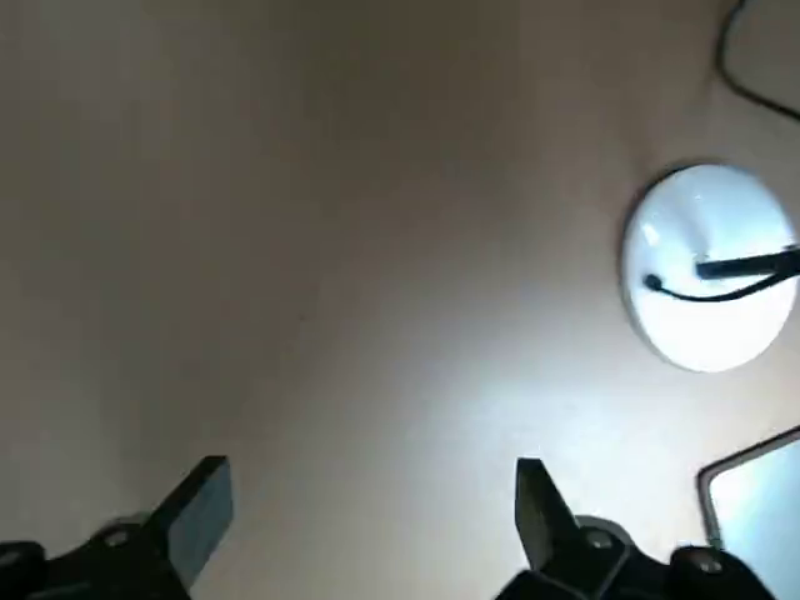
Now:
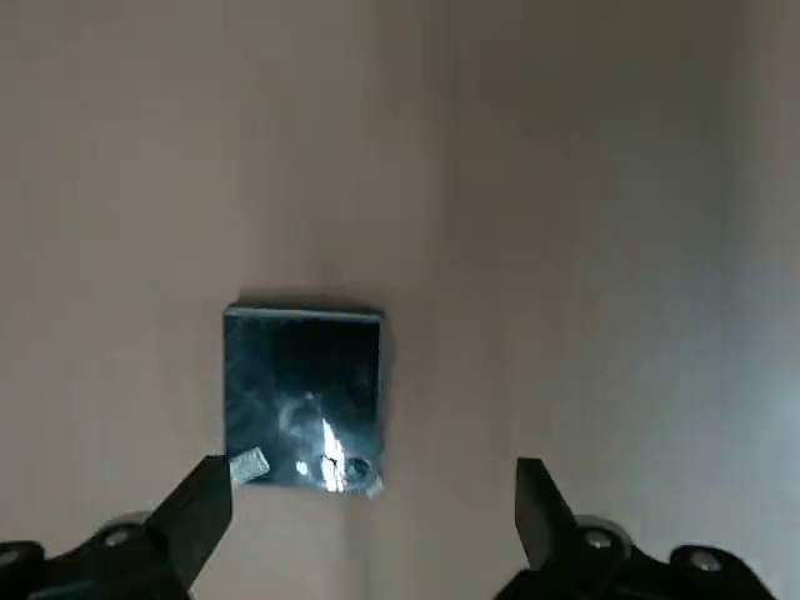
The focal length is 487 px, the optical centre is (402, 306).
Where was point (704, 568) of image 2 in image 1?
on the gripper
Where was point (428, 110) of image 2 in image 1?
out of view
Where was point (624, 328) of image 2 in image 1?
out of view
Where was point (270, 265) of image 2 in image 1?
out of view
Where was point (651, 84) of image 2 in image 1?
out of view
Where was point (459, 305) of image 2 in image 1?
out of view
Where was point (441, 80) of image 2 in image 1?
out of view
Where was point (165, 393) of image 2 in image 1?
out of view
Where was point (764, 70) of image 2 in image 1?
[38, 144]
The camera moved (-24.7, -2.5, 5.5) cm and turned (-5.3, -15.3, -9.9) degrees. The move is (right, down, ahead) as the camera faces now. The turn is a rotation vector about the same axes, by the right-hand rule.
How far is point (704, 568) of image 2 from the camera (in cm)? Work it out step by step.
In image 1: it moves with the camera, so can't triangulate
Depth: about 8.7 cm
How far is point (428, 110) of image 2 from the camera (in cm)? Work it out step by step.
In image 1: out of view, so can't triangulate
Depth: about 21.1 cm
